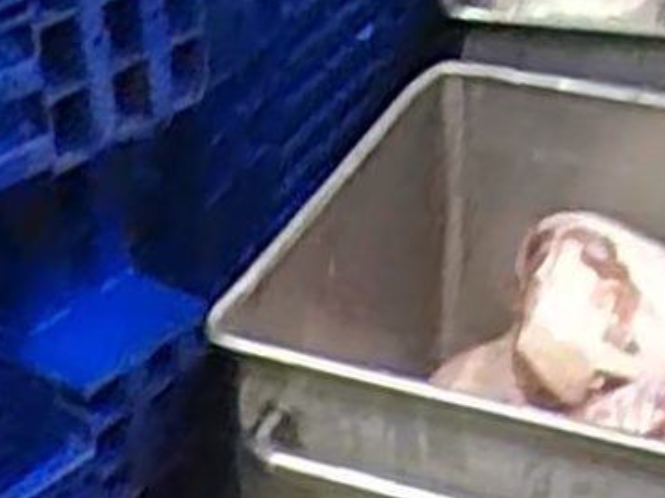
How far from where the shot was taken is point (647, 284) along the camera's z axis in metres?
1.50

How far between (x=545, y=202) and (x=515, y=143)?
0.240 ft

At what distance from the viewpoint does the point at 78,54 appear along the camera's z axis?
119.0cm

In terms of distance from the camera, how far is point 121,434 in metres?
1.41

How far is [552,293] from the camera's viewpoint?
1.49m

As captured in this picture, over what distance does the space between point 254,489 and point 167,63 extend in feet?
1.23

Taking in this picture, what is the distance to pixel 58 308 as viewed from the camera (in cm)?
132.8

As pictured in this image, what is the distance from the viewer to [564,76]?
1586mm

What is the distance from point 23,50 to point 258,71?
21.24 inches

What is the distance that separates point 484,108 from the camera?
1.65 m

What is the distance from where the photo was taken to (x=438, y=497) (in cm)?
112.0

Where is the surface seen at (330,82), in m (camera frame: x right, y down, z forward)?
(-0.001, -0.195, 1.749)

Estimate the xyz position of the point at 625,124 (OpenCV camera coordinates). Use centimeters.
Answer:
(31.3, -13.3, 155.9)

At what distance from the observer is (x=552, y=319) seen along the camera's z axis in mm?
1470

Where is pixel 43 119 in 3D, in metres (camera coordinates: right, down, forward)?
(-0.237, -0.105, 1.243)

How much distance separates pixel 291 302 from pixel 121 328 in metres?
0.38

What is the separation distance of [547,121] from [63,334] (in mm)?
586
